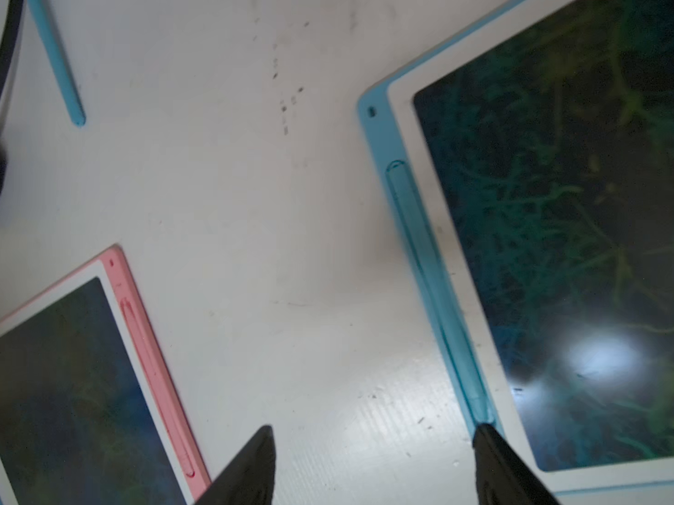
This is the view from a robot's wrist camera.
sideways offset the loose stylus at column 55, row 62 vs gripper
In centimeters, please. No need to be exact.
22 centimeters to the left
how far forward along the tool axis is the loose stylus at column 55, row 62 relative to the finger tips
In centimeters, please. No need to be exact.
18 centimeters
